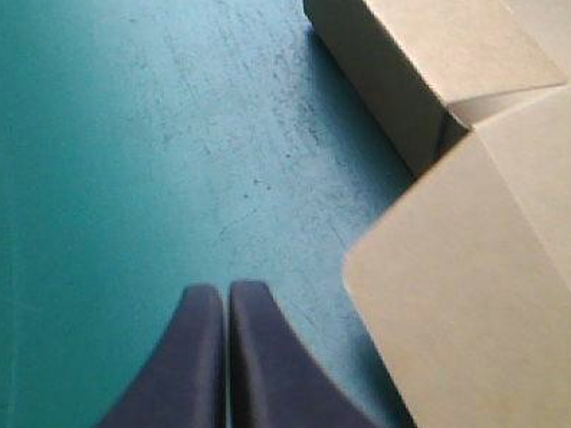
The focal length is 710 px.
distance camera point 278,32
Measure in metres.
The depth is 0.555 metres.
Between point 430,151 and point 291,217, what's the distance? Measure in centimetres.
It comes to 10.2 centimetres.
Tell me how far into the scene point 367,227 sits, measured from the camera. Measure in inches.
The camera is 18.4 inches from point 367,227.
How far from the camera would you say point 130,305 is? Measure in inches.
It's roughly 17.9 inches from the lens.
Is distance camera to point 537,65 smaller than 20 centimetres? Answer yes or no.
No.
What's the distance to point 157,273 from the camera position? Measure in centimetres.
I'd say 46.3 centimetres.
